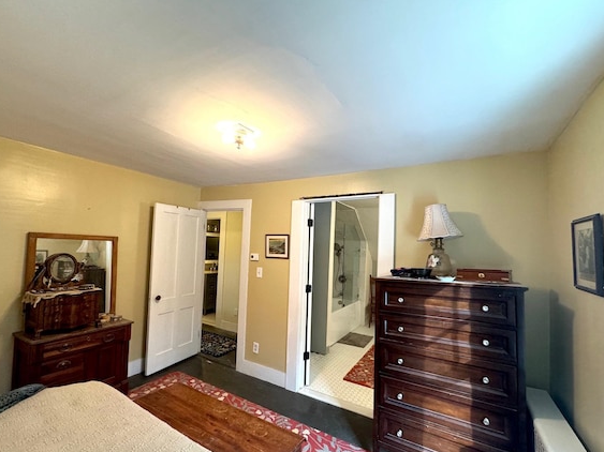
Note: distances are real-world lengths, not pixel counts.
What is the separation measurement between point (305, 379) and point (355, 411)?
2.23 ft

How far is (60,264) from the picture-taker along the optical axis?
8.30ft

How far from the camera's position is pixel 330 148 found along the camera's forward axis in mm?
2169

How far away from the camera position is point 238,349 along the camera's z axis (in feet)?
10.9

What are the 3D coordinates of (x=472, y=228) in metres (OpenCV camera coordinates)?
(1.43, 0.03, 2.22)

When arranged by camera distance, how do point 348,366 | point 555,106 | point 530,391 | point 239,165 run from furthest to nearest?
1. point 348,366
2. point 239,165
3. point 530,391
4. point 555,106

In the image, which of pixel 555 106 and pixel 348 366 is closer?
pixel 555 106

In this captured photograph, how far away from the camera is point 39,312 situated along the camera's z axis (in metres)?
2.18

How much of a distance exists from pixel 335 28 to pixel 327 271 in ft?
10.7

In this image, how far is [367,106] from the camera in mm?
1548

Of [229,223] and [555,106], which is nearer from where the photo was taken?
[555,106]

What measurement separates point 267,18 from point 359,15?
325mm

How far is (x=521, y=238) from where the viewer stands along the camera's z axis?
2.06m

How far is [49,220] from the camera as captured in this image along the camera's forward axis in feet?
8.24

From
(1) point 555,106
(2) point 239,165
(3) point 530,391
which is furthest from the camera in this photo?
(2) point 239,165

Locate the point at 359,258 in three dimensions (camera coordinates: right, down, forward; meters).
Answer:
(1.24, 0.72, 5.66)

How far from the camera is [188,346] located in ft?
11.8

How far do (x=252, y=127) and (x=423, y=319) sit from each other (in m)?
1.77

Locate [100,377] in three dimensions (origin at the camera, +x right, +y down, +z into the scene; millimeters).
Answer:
(-1869, 1417, 2423)

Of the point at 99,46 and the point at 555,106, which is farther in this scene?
the point at 555,106

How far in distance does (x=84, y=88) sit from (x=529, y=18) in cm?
201

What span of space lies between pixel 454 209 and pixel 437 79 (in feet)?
4.37

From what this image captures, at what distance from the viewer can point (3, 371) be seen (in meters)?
2.20
